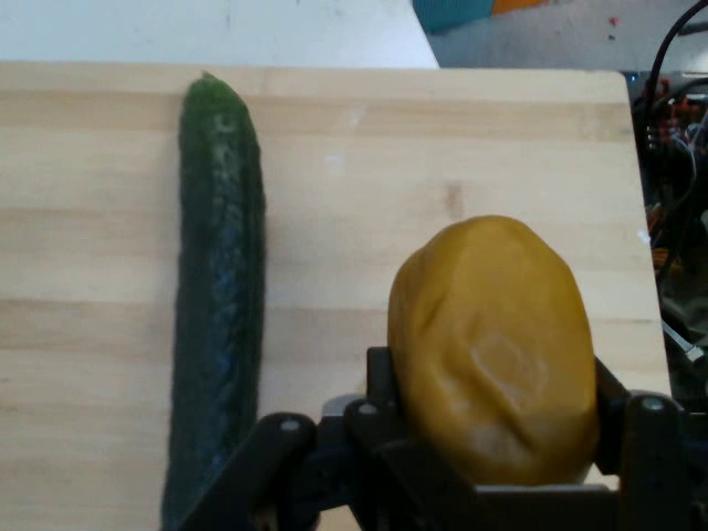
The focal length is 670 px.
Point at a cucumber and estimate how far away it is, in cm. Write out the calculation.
Location: (215, 299)
Opposite edges: (176, 301), (263, 305)
Size in the image = sqrt((263 - 176)^2 + (305 - 301)^2) = 87 px
Real size ≈ 3.7 cm
Distance from the camera = focal length * real size / size in the image = 670 * 3.7 / 87 = 28.5 cm
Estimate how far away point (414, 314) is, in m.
0.160
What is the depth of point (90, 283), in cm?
32.1
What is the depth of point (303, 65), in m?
0.392
